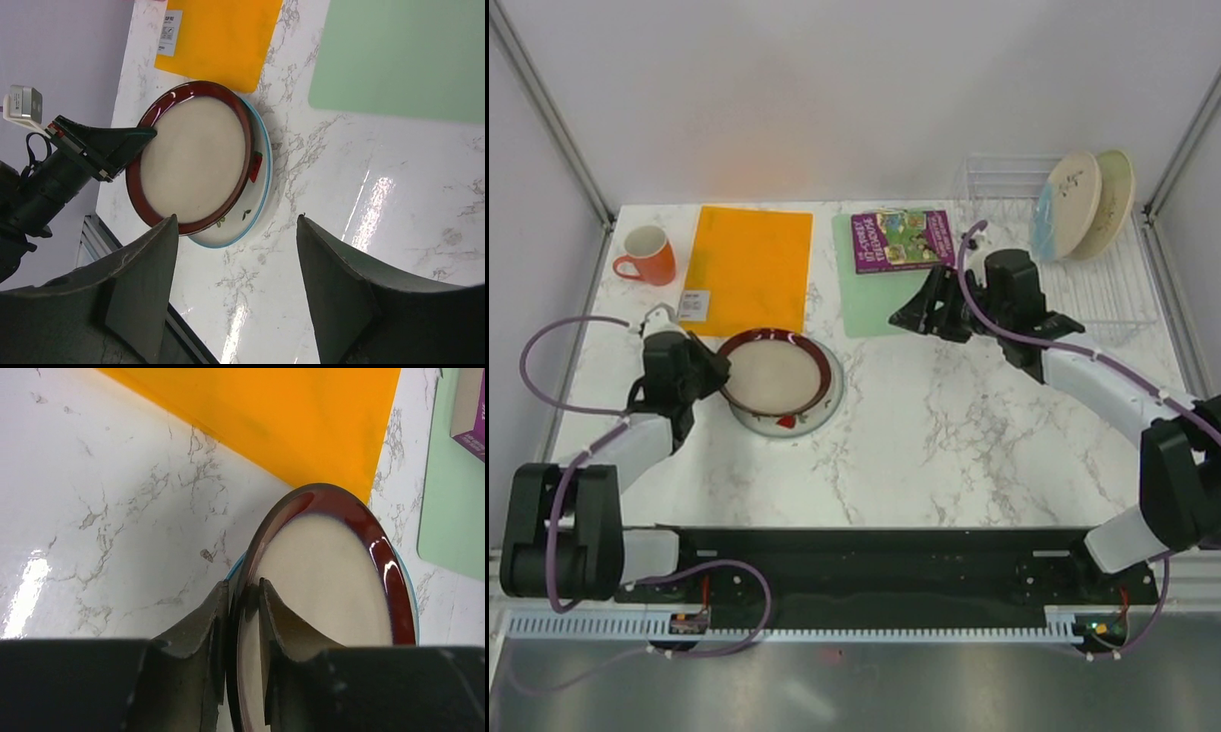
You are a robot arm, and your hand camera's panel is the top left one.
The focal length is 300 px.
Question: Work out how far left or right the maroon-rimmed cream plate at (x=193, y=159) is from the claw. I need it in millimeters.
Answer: 59mm to the left.

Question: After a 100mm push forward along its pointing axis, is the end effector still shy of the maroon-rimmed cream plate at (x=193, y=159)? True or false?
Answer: True.

